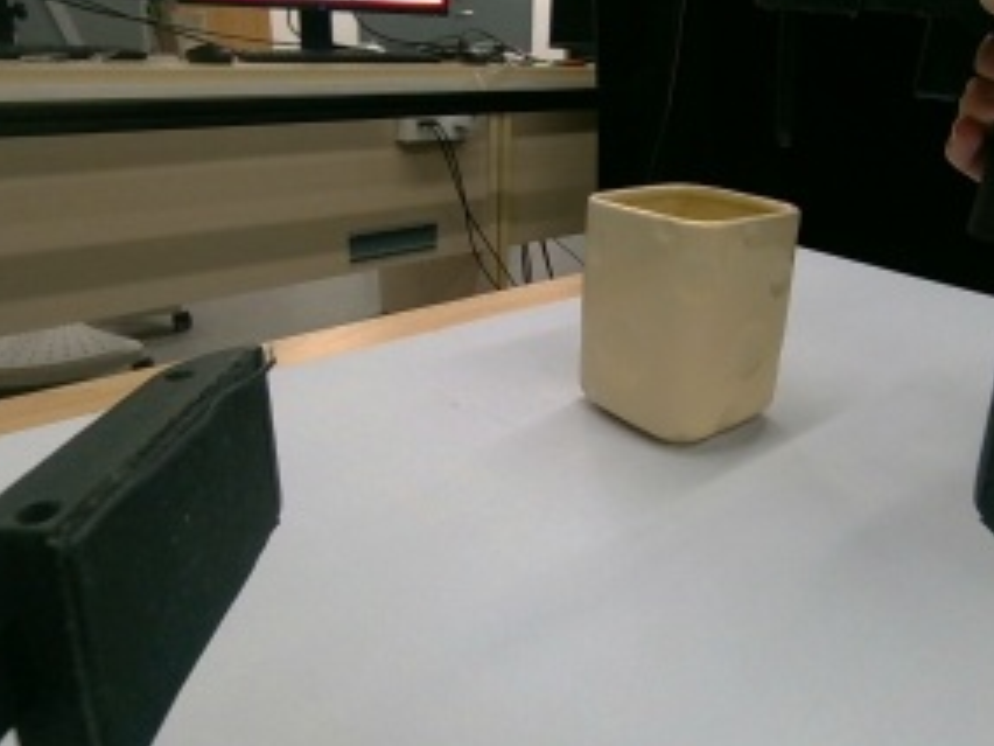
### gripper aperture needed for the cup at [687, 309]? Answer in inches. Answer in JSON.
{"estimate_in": 3.8}

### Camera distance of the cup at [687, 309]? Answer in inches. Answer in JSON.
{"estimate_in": 13.1}

